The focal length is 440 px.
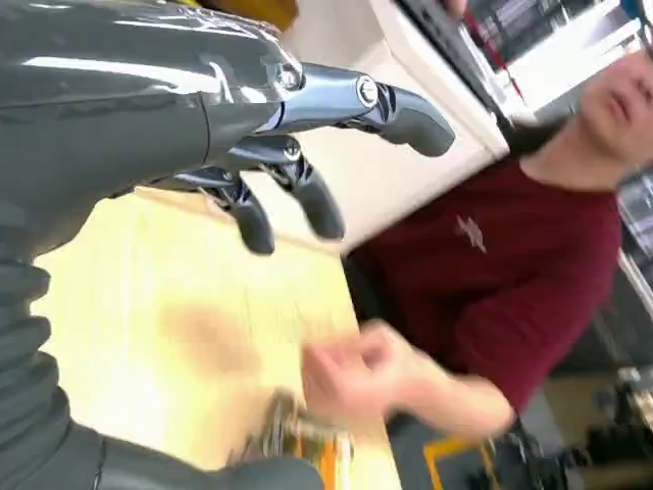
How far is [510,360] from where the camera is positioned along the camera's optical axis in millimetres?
438

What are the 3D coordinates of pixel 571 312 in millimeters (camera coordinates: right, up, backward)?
(258, -71, -444)

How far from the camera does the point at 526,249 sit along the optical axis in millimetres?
479

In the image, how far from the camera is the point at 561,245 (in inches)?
18.26

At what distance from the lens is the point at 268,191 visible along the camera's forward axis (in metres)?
0.38

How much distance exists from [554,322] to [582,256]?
3.07 inches

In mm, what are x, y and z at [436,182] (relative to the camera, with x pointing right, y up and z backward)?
(103, 59, -408)

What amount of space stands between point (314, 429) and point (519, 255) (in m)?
0.29

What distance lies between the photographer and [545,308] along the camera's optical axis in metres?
0.45

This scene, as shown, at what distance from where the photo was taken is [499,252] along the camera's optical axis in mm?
493

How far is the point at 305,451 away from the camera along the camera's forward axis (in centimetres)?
33.4

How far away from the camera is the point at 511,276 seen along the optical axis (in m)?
0.48

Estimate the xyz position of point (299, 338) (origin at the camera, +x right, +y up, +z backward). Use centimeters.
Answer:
(-2.5, -8.7, -41.0)

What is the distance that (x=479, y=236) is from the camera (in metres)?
0.51
